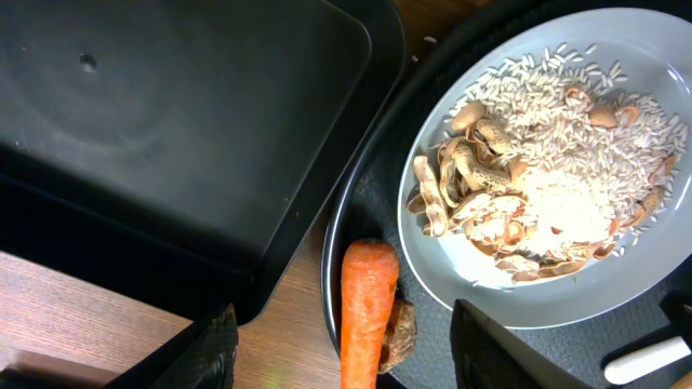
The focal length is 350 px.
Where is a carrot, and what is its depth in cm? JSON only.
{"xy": [371, 260], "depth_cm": 19.4}
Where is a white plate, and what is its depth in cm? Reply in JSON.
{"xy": [640, 37], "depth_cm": 16.9}
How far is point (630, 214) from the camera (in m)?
0.21
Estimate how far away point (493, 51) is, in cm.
15.9
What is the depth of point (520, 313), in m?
0.23
